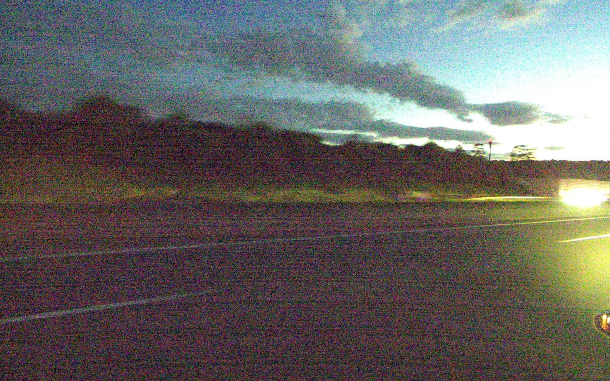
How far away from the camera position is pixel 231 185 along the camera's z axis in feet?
105

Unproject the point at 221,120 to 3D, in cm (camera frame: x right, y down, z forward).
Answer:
(-1056, -855, 3859)

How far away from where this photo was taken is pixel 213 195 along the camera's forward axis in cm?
2855

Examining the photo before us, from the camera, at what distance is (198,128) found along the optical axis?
34.7 metres

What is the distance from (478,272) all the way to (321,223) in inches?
247

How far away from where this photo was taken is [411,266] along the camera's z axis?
6.14 m

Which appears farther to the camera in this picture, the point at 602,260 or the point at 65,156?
the point at 65,156

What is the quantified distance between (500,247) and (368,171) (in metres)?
36.4

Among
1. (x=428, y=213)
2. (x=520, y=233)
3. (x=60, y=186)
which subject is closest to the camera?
(x=520, y=233)

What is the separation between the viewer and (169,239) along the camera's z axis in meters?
8.46

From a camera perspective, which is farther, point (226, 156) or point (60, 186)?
point (226, 156)

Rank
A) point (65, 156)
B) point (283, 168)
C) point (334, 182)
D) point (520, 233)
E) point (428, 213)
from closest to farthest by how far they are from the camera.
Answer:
point (520, 233), point (428, 213), point (65, 156), point (283, 168), point (334, 182)

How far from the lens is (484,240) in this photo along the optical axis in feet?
31.8

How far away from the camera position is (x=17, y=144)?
2673cm

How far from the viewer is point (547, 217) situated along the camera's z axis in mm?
19916

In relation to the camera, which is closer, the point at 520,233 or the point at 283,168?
the point at 520,233

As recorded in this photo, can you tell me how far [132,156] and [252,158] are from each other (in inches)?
461

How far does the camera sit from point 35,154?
26192 mm

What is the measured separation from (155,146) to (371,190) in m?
26.0

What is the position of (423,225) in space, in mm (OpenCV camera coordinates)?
(4923, 1349, 13302)

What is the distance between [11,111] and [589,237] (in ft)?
131

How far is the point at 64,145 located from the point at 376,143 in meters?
41.6

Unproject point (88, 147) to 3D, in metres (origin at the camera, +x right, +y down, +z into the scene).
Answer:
(-18.82, -3.78, 26.92)
